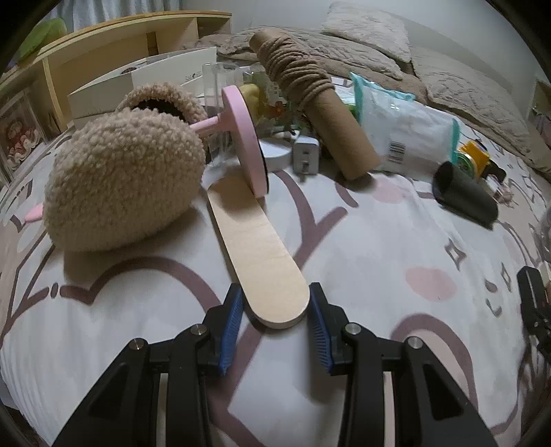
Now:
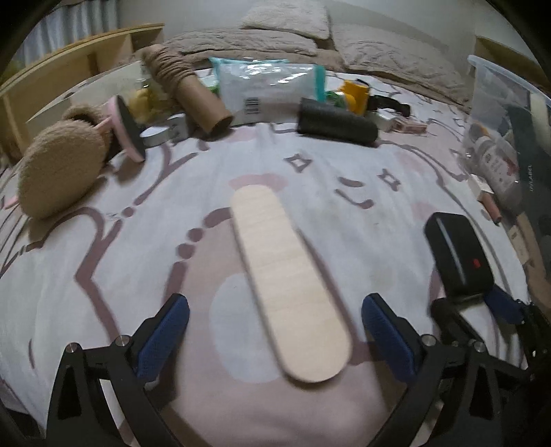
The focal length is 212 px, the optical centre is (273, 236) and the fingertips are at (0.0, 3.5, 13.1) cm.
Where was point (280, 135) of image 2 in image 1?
[425, 202]
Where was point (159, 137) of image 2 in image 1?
[278, 161]
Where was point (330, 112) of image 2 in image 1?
[475, 189]
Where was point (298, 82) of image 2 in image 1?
[440, 137]
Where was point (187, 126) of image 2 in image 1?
[318, 158]
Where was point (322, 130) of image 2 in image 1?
[460, 205]
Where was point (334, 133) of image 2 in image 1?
[467, 210]
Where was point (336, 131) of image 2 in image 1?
[470, 209]
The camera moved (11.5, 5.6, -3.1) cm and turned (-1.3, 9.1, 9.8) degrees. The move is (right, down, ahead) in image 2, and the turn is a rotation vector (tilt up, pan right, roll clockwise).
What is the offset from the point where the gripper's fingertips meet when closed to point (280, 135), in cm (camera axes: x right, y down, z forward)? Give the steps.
In image 1: (425, 202)
Lens distortion: too large to triangulate
Estimated depth: about 23.3 cm
Right of the camera: about 0.8 cm
Down from the camera: about -12.1 cm
Offset = (right, down, depth) - fingertips = (0.8, -12.1, 23.3) - (0.0, 3.5, 13.1) = (0.8, -15.6, 10.2) cm
Would closing now pinch that exact spot? no
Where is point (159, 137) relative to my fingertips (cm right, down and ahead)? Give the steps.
In image 1: (278, 161)
Lens distortion: too large to triangulate
Estimated depth: about 23.1 cm
Right of the camera: about -15.2 cm
Down from the camera: about -13.2 cm
Offset = (right, down, depth) - fingertips = (-15.2, -13.2, 23.1) - (0.0, 3.5, 13.1) = (-15.2, -16.7, 10.0) cm
Would closing now pinch that exact spot? no
